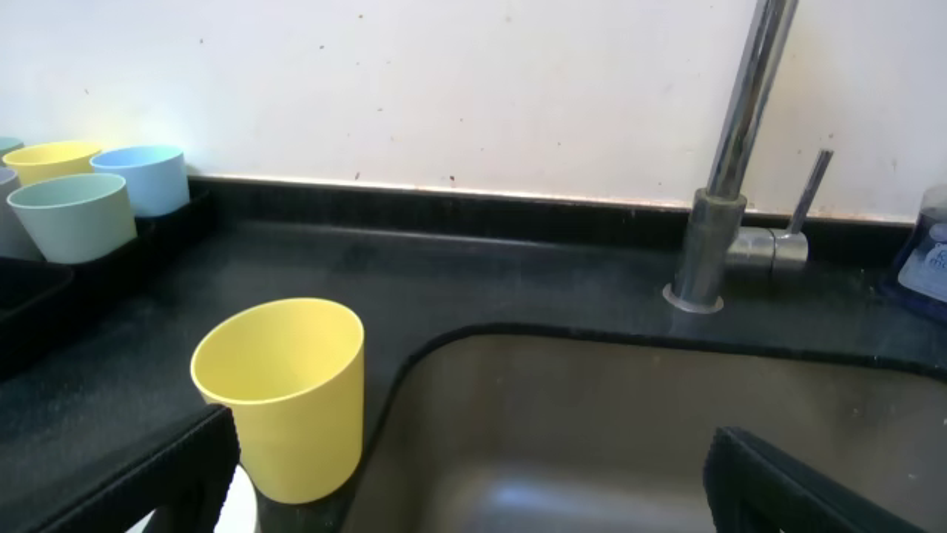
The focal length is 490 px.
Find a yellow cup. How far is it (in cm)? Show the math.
Position in the image: (277, 361)
Edge pixels: (277, 301), (277, 501)
Apparent span = 501 - 301 = 200 px
True span: about 10.0 cm
Distance from the camera = focal length * true span / apparent span = 490 * 10.0 / 200 = 24.5 cm
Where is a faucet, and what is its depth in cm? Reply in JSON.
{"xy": [725, 245], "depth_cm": 37.0}
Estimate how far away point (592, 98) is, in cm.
44.1
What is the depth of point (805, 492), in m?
0.070
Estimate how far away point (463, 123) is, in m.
0.468
